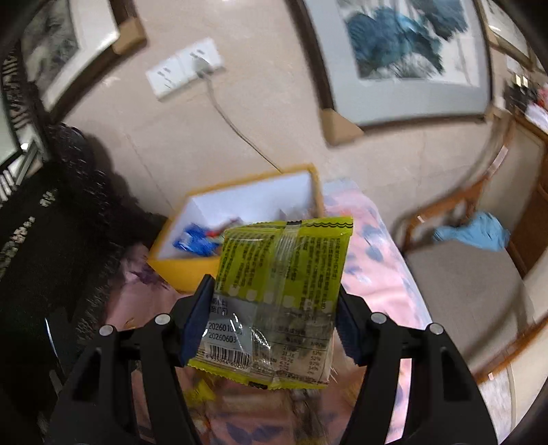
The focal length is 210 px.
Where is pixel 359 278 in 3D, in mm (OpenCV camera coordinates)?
(152, 93, 333)

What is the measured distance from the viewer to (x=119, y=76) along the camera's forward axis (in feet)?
1.007

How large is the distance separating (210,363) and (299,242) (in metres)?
0.083

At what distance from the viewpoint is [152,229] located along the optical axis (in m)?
0.520

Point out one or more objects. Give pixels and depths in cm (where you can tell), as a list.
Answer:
- blue cloth (476, 233)
- blue wrapper (192, 240): 44.5 cm
- lime-green snack packet (281, 291): 9.8 cm
- wooden chair (469, 288)

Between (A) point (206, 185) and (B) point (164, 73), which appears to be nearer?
(B) point (164, 73)

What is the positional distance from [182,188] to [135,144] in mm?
186

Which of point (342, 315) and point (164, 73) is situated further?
point (164, 73)

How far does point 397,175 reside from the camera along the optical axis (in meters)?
0.556

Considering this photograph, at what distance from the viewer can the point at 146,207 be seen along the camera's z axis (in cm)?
57.1

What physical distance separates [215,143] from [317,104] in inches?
10.15

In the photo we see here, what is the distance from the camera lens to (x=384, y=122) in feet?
1.356

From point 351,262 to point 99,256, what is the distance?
0.646 meters

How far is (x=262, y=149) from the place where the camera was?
49.0 cm

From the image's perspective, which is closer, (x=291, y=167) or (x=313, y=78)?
(x=313, y=78)

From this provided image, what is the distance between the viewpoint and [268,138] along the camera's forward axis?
1.545 ft

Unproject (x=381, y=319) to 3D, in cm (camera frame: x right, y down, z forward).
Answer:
(4.3, 3.7, 6.8)

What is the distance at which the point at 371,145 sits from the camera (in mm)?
491
